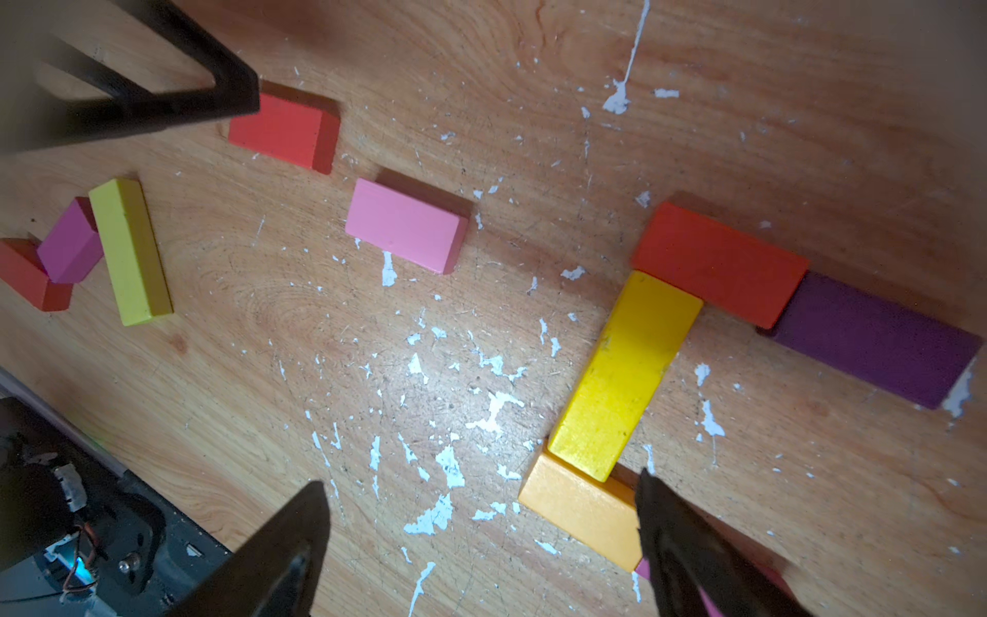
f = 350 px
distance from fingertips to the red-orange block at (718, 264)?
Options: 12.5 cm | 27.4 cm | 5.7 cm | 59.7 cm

12.5 cm

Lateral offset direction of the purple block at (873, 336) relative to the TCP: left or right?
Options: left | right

right

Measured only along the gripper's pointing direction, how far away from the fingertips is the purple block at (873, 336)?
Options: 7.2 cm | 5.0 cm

5.0 cm

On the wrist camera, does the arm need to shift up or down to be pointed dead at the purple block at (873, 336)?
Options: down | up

up

